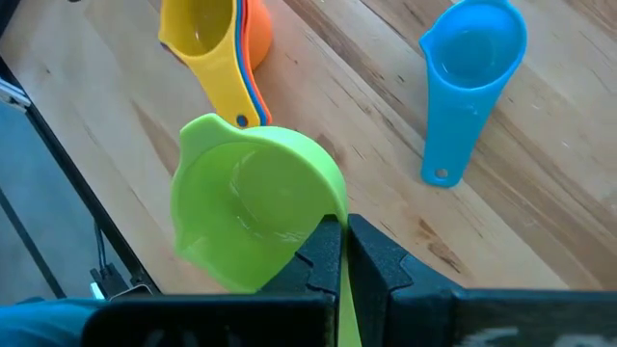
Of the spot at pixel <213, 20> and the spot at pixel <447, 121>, the spot at pixel <447, 121> is lower.
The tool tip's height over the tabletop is 0.163 metres.
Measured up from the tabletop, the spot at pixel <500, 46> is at 0.025 metres.
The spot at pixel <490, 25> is 0.027 metres above the tabletop.
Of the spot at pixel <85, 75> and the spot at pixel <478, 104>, the spot at pixel <85, 75> is lower.
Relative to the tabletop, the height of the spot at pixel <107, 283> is 0.034 metres.
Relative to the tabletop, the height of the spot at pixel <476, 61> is 0.016 metres.
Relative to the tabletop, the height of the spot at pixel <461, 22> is 0.025 metres.
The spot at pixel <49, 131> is 0.000 metres above the tabletop.
